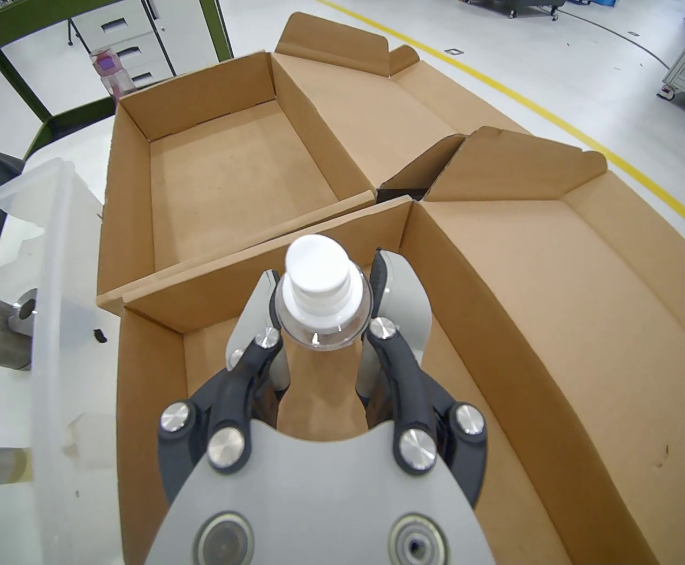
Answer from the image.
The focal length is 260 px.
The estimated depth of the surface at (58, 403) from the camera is 11.6 cm.
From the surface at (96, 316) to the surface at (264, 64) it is 38.0 cm.
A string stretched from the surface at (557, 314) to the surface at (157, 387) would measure 26.0 cm.
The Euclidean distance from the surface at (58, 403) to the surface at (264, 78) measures 43.2 cm.
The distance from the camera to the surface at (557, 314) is 14.8 cm.
